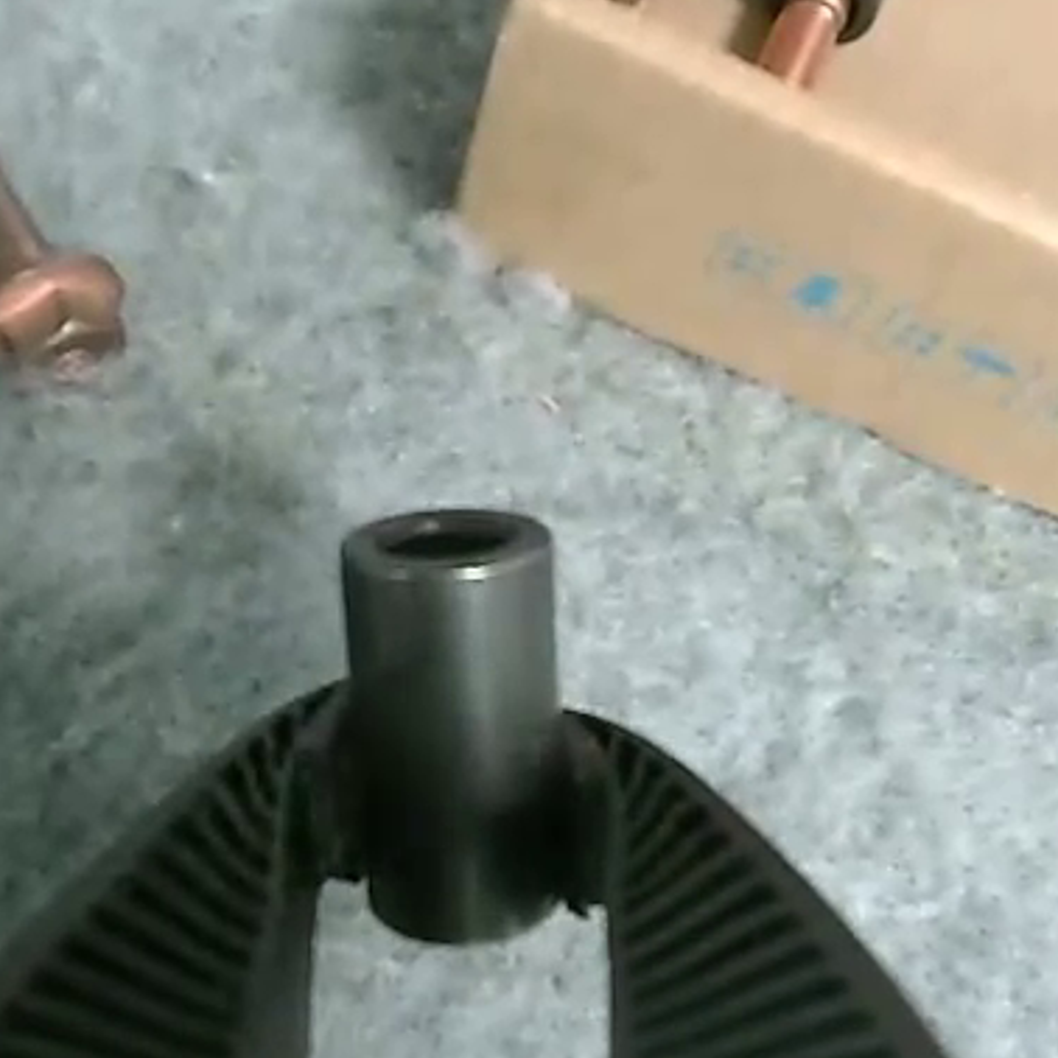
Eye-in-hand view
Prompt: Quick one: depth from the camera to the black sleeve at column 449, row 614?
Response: About 108 millimeters.

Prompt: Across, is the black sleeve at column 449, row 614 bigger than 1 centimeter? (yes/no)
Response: Yes

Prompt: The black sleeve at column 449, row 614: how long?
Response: About 39 millimeters, I think.

